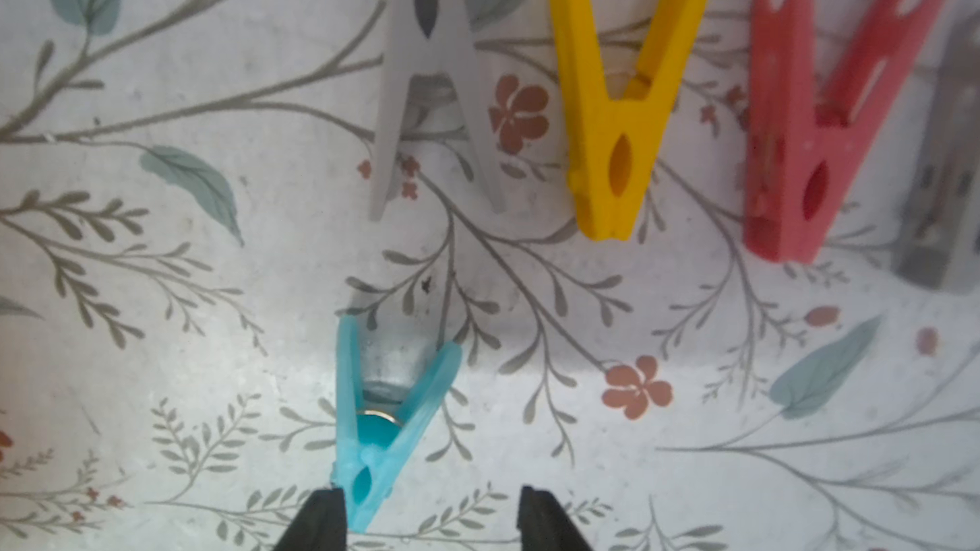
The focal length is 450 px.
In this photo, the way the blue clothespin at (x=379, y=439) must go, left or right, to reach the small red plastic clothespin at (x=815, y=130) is right.
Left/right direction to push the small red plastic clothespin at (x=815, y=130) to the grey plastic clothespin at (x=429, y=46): left.
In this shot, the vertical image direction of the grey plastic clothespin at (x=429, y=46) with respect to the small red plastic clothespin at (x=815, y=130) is up.
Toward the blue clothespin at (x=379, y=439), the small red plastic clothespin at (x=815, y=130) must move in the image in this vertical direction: down.
